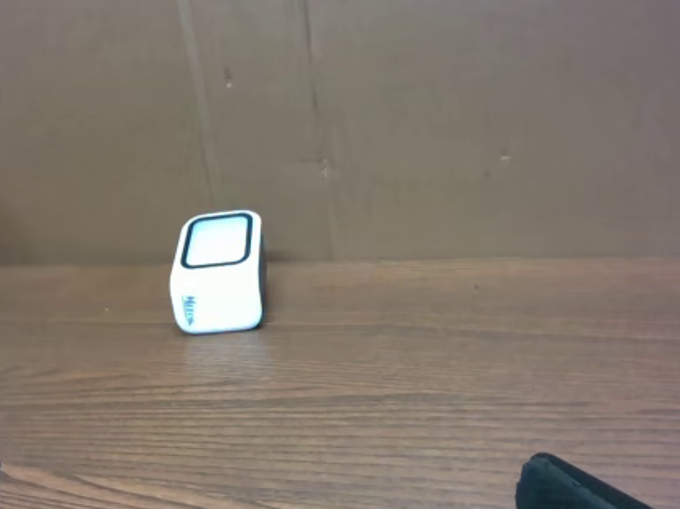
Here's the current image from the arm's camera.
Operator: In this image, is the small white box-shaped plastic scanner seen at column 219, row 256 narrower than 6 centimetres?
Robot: No.
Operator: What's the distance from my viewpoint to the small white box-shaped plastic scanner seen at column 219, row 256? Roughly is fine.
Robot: Approximately 53 centimetres.
